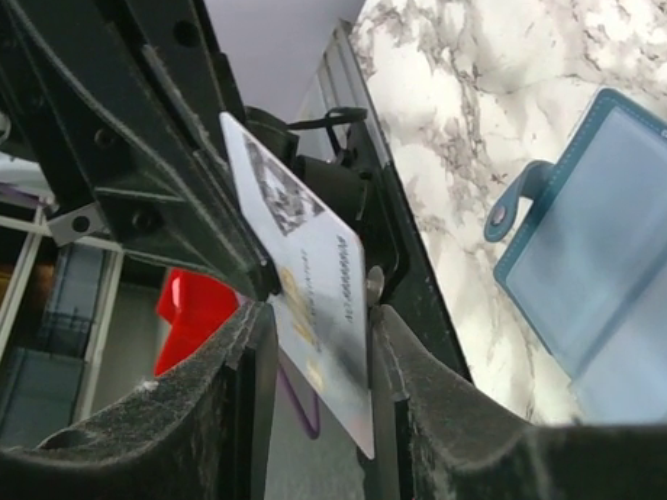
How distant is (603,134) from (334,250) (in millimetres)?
182

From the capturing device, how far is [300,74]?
2.421 feet

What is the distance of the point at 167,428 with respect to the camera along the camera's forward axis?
0.08m

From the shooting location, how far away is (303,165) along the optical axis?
478 mm

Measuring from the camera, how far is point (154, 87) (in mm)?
181

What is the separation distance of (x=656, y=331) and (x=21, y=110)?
8.81 inches

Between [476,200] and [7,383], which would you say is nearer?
[476,200]

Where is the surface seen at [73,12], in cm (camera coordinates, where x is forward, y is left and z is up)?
(17.6, 7.3, 6.7)

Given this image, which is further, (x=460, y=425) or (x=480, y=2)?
(x=480, y=2)

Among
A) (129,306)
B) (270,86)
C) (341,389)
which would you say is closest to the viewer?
(341,389)

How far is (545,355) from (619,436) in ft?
0.88

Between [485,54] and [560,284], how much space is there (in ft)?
0.61

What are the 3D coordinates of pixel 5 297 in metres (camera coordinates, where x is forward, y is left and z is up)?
(2.378, 1.237, -0.179)

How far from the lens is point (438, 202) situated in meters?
0.41

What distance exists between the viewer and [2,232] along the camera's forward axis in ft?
8.55

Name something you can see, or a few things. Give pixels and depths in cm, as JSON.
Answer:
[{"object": "card", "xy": [305, 268], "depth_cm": 14.4}]

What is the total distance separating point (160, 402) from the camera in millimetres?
88

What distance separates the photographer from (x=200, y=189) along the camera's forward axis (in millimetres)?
167
